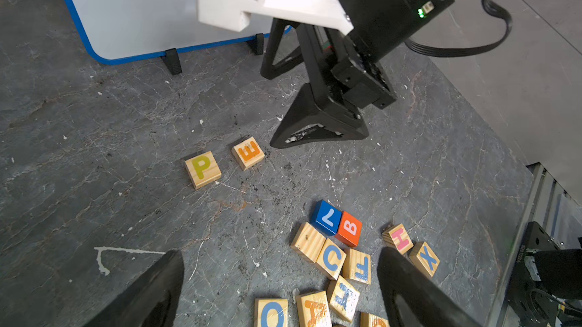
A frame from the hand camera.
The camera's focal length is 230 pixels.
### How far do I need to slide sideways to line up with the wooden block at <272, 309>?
left by 0.3 inches

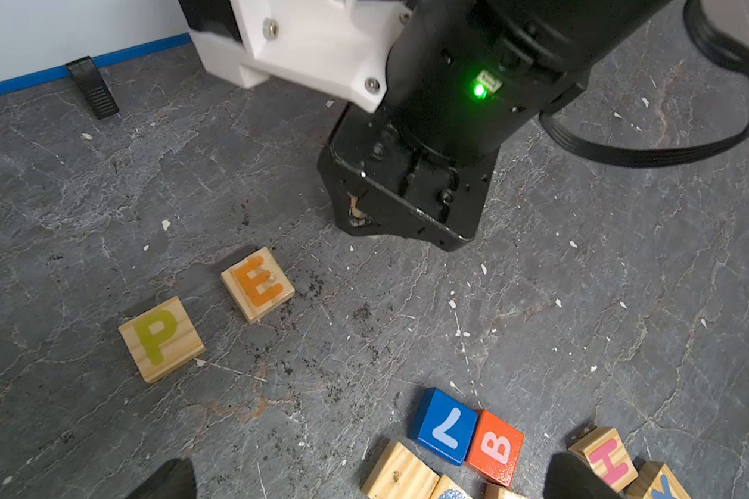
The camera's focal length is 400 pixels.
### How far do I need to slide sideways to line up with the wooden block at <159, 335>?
left by 4.1 inches

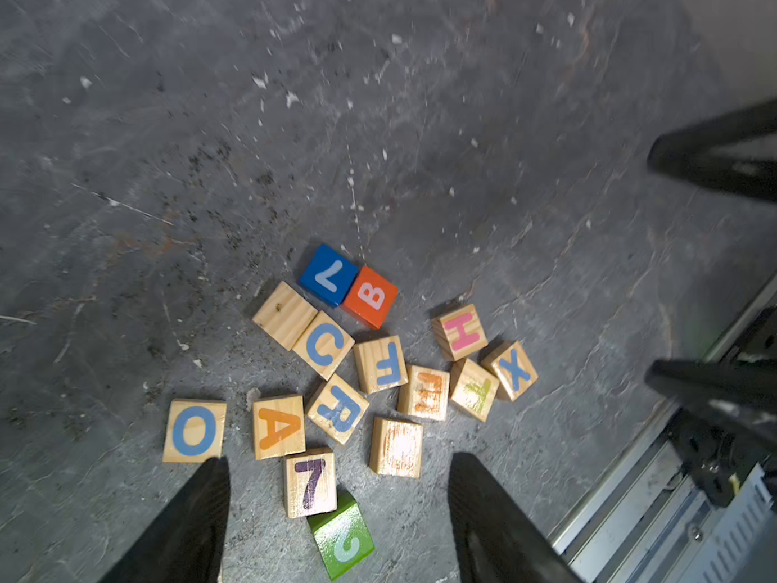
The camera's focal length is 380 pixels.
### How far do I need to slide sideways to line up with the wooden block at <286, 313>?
left by 1.3 inches

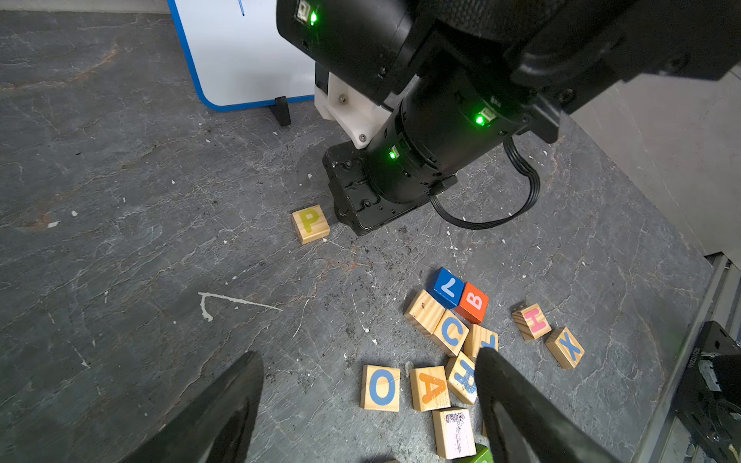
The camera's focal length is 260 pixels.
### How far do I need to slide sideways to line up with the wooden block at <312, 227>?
left by 2.2 inches

